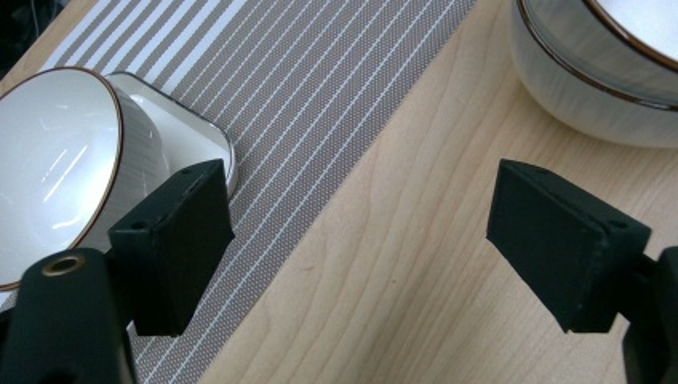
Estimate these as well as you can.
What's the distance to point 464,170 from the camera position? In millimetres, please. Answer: roughly 182 millimetres
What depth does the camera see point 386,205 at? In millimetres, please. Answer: roughly 187 millimetres
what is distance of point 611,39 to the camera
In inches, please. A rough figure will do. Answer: roughly 4 inches
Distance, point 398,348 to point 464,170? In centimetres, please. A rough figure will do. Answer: roughly 9 centimetres
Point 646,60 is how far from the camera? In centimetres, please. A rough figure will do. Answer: roughly 9 centimetres
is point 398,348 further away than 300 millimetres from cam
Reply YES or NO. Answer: NO
